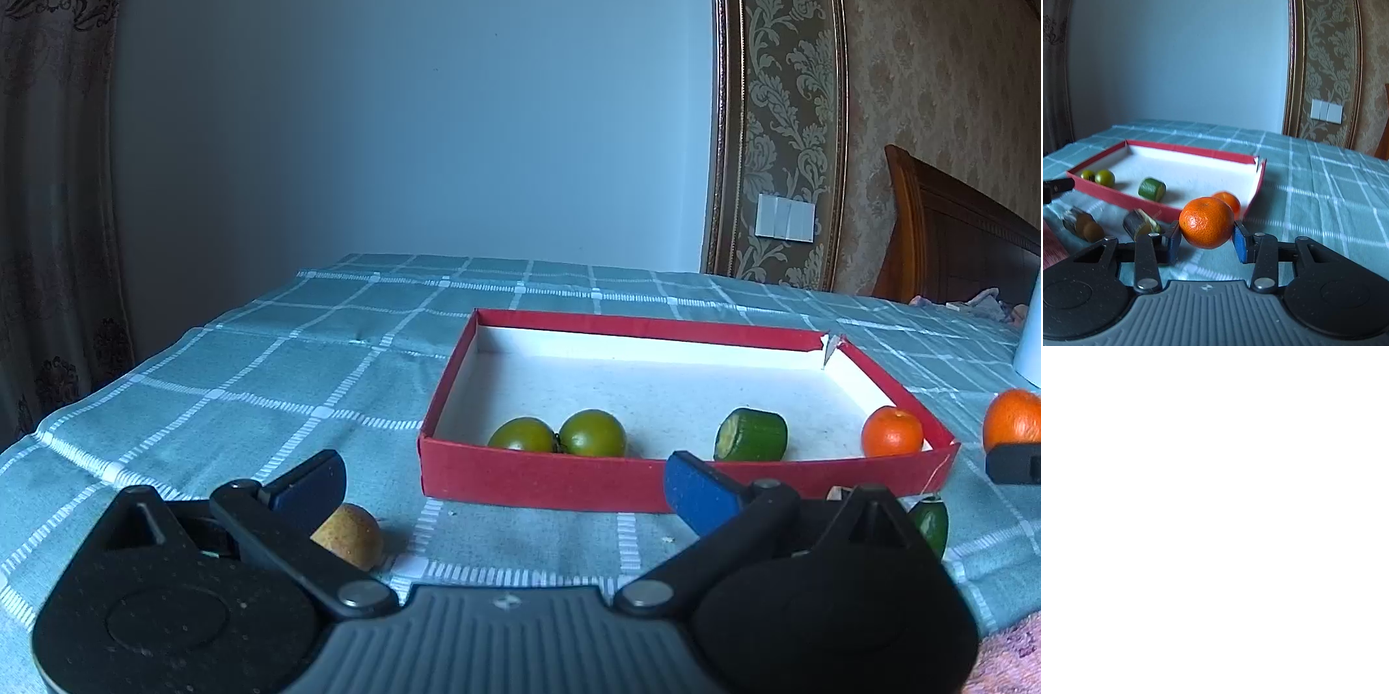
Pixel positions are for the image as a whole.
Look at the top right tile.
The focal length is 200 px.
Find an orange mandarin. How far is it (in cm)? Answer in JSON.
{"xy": [1206, 222], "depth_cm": 11.9}
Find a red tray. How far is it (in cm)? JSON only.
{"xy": [1166, 210], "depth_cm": 23.4}
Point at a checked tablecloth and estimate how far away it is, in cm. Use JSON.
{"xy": [1328, 191], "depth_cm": 33.1}
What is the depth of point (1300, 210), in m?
0.281
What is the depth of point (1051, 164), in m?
0.410
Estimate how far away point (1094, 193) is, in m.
0.288
